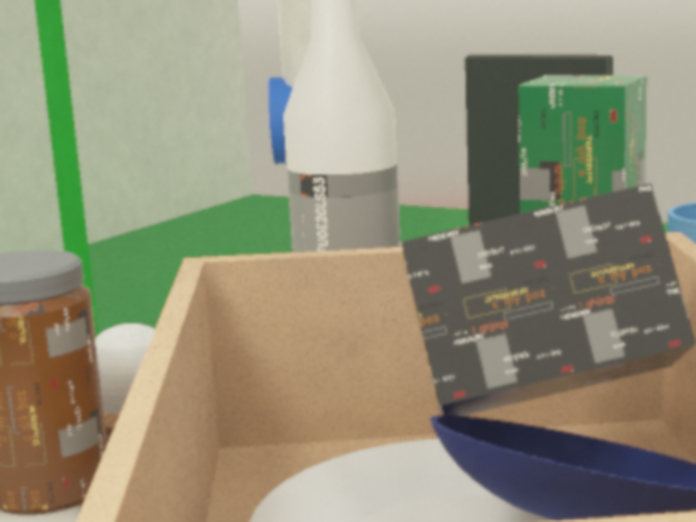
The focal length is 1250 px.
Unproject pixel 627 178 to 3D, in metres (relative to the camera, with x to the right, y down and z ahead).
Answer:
(0.195, -0.058, 0.868)

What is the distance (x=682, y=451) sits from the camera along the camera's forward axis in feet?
2.366

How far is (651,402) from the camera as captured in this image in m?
0.770

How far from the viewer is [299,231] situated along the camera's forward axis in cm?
86.6

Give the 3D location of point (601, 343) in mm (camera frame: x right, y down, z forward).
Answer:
(118, 38, 577)

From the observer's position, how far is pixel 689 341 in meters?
0.573

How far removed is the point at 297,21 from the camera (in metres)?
1.027

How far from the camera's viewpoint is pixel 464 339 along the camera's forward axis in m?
0.583

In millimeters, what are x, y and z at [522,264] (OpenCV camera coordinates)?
(82, 2, 588)

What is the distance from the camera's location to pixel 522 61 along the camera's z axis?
202.1cm

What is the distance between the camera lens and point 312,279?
745 millimetres

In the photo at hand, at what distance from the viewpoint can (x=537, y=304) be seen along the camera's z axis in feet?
1.914

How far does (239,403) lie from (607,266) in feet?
0.890
